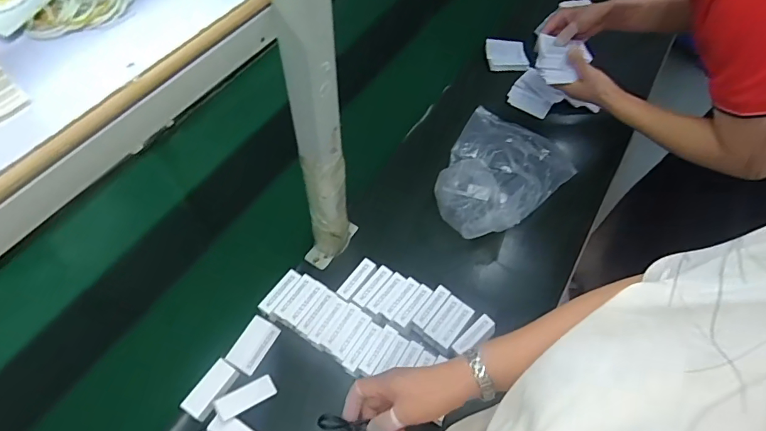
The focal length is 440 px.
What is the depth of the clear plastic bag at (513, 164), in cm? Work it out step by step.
Edges: (530, 131), (467, 239)
True size ≈ 22.8 cm
Size in pixels = √((530 - 467)² + (239 - 131)²) = 125 px
Distance = focal length × true size / size in pixels = 440 × 22.8 / 125 = 80.3 cm
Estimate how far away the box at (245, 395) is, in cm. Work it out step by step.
Edges: (216, 414), (273, 383)
True size ≈ 8.8 cm
Size in pixels = √((273 - 216)² + (414 - 383)²) = 65 px
Distance = focal length × true size / size in pixels = 440 × 8.8 / 65 = 59.6 cm
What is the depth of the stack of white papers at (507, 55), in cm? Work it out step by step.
Edges: (486, 56), (527, 56)
True size ≈ 9.5 cm
Size in pixels = 527 - 486 = 41 px
Distance = focal length × true size / size in pixels = 440 × 9.5 / 41 = 102.0 cm
